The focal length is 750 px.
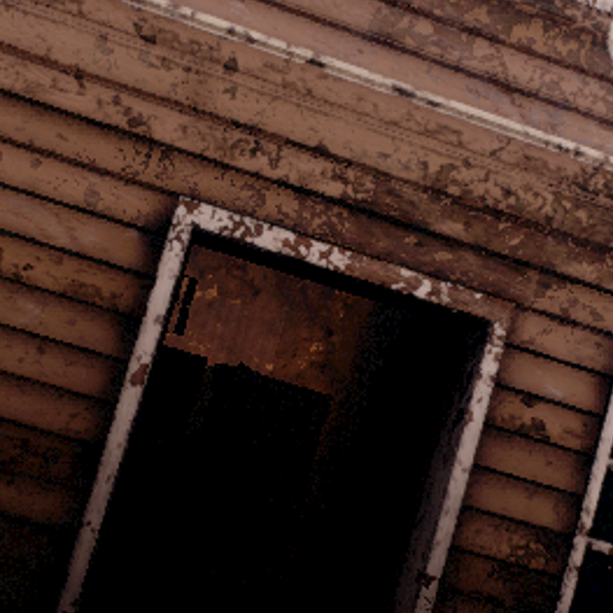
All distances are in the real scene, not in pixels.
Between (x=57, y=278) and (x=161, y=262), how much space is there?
20.3 inches

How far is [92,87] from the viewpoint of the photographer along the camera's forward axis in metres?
3.66

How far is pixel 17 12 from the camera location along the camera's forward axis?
11.8ft

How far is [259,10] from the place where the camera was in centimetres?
388

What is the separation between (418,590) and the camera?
358cm

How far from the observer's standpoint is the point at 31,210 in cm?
352

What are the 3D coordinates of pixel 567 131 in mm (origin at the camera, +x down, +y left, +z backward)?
(-888, -1335, -4143)

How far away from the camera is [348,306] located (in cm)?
782

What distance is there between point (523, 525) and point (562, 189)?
175cm

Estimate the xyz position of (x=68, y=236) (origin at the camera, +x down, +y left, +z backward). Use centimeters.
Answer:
(-32, 116, -354)

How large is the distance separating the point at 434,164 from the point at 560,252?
31.8 inches

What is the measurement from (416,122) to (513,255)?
847 mm

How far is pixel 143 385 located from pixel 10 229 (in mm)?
981

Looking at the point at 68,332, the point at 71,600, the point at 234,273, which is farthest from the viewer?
the point at 234,273

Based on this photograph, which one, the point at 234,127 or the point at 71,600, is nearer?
the point at 71,600

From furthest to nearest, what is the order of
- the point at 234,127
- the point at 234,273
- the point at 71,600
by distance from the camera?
the point at 234,273 → the point at 234,127 → the point at 71,600

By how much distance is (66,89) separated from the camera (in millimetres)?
3626

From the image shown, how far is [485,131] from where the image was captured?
406 cm

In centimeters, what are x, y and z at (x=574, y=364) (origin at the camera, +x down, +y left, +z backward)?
(32, -136, -400)

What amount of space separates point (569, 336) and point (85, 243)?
2.51 metres

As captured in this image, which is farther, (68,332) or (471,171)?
(471,171)

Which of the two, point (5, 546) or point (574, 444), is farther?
point (574, 444)

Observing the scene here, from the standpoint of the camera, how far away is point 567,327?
4.03 meters
